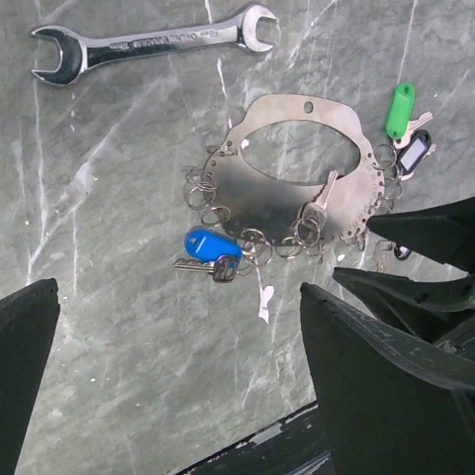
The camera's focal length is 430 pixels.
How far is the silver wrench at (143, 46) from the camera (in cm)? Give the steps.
Physical size ~ 13.7 cm
Opposite edges: (59, 55), (257, 34)
Apparent size = sqrt((257 - 59)**2 + (55 - 34)**2) = 199 px
Depth = focal length * physical size / apparent size = 430 * 13.7 / 199 = 29.6 cm
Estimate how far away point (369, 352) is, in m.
0.089
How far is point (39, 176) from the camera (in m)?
0.271
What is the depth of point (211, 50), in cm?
29.7
